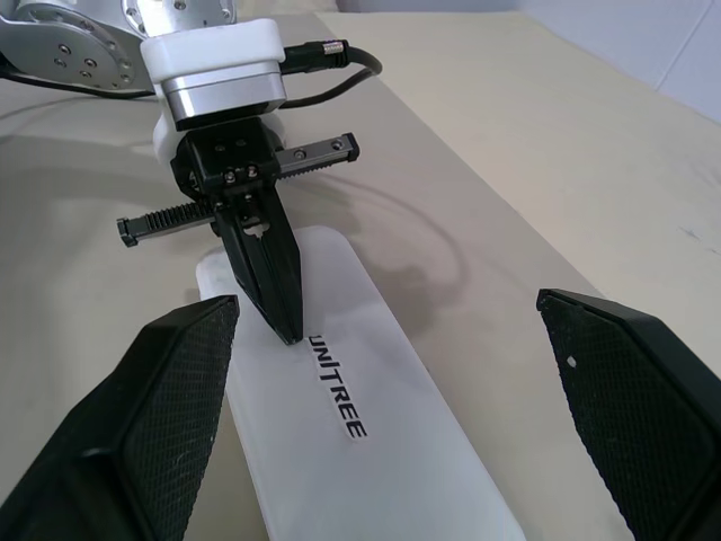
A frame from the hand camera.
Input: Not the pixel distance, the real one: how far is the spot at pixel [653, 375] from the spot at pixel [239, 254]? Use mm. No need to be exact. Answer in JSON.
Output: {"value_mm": 166}
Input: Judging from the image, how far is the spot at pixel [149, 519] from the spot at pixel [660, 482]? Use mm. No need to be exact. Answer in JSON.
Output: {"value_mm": 73}
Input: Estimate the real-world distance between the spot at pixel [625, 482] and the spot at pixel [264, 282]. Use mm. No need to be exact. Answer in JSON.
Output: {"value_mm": 155}
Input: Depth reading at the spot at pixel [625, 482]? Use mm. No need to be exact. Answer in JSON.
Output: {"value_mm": 71}
